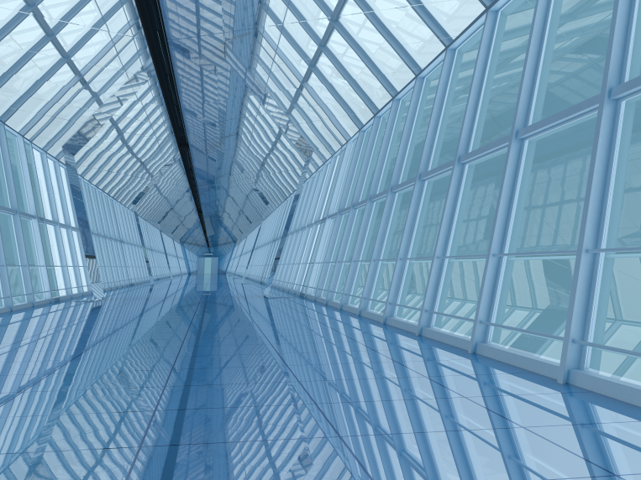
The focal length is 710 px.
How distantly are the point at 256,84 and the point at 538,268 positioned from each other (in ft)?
69.9

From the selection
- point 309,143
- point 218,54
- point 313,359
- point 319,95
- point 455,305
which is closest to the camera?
point 313,359

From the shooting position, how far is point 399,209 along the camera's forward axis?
1061 inches

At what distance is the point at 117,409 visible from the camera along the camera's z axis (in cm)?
503

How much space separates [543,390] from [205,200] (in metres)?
27.5

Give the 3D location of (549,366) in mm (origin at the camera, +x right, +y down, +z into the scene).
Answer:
(1809, 952, 6112)

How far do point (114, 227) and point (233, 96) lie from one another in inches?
1079

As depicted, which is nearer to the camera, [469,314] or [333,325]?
[333,325]

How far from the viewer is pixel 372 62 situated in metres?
12.0

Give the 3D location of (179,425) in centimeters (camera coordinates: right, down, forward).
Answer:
(-79, 99, 454)

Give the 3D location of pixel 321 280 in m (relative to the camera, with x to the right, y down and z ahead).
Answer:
(0.03, 0.98, 19.66)

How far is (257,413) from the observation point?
484 cm

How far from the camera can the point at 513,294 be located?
29.0 metres

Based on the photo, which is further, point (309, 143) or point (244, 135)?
point (309, 143)

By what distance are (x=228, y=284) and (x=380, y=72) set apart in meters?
28.6

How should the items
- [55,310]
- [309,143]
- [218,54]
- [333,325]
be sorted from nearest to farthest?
1. [218,54]
2. [333,325]
3. [55,310]
4. [309,143]

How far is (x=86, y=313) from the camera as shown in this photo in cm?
1547

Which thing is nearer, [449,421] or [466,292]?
[449,421]

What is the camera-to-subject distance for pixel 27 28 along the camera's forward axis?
30.1ft

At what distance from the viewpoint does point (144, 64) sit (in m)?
9.89

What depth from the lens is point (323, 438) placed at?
4.14 m

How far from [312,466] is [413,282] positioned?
72.1ft

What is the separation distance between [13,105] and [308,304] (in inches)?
319
